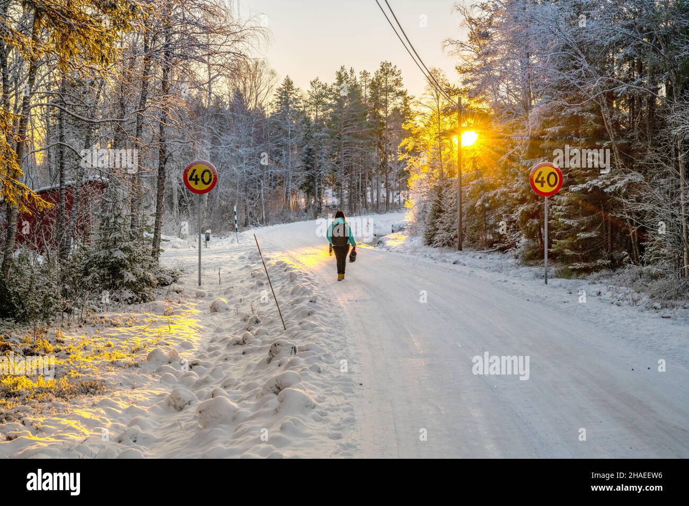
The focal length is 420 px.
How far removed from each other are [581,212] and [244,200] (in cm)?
4027

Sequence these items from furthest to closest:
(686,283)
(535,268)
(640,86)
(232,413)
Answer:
1. (535,268)
2. (640,86)
3. (686,283)
4. (232,413)

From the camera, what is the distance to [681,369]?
5.70 m

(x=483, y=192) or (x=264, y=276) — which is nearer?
(x=264, y=276)

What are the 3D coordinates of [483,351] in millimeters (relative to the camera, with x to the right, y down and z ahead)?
(2115, 1503, 6410)

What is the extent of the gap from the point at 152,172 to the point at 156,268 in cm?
413

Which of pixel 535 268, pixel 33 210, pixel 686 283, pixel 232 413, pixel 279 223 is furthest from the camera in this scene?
pixel 279 223

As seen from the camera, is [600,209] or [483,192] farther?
[483,192]

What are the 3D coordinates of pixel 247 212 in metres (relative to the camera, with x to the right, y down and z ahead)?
(-9.60, -4.02, 41.84)

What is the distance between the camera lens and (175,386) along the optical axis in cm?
621

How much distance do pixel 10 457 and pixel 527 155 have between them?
1644 centimetres

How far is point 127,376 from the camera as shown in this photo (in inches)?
247

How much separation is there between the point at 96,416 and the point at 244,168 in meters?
42.0

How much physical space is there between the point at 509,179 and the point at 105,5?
1666 centimetres

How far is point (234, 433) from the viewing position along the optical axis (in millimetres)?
4418

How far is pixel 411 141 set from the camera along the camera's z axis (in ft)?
100

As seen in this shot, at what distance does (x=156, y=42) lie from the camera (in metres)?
11.6

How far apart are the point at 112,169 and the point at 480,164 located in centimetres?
1706

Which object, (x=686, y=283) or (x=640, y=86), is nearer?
(x=686, y=283)

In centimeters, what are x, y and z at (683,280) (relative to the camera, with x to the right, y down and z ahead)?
(740, 60, 920)

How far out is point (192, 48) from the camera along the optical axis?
11398 mm

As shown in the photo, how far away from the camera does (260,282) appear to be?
40.2 feet
